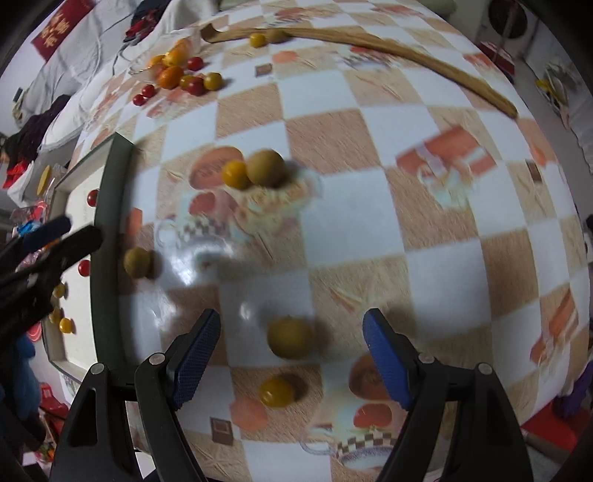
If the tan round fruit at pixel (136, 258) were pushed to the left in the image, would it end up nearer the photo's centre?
no
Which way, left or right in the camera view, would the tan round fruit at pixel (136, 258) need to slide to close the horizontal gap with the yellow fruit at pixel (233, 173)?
right
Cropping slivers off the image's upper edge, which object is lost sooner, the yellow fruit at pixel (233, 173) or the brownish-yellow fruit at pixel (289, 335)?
the yellow fruit
